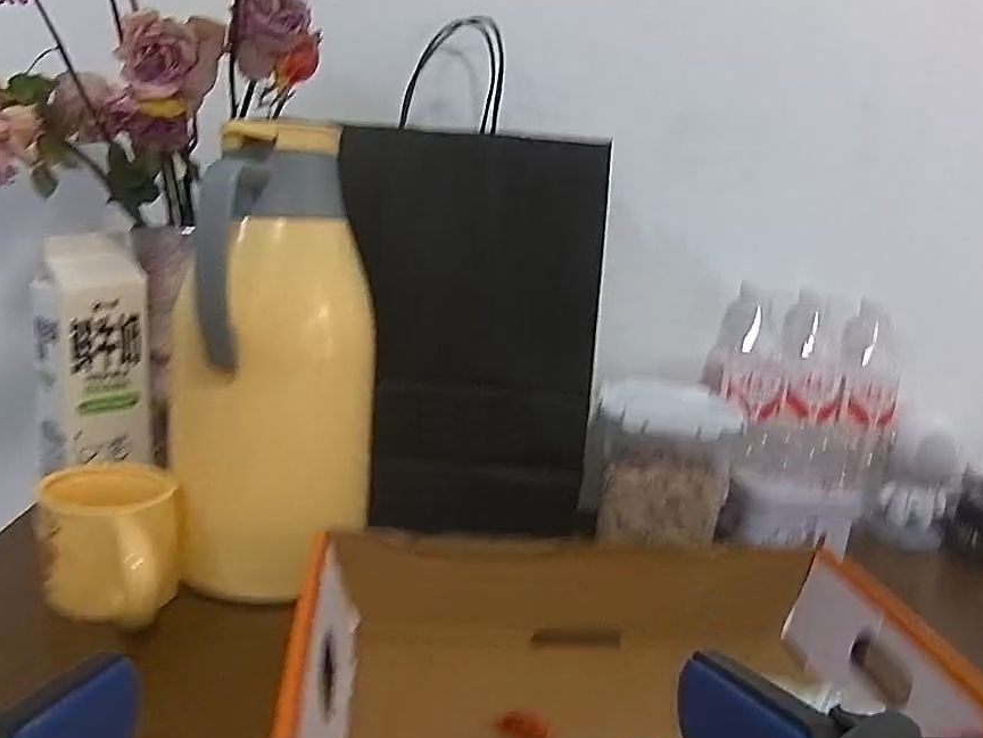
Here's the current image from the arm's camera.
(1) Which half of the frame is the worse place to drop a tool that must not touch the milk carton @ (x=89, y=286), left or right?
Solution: left
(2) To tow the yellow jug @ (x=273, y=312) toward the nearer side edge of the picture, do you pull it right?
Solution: no
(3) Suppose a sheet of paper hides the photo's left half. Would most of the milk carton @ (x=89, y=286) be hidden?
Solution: yes
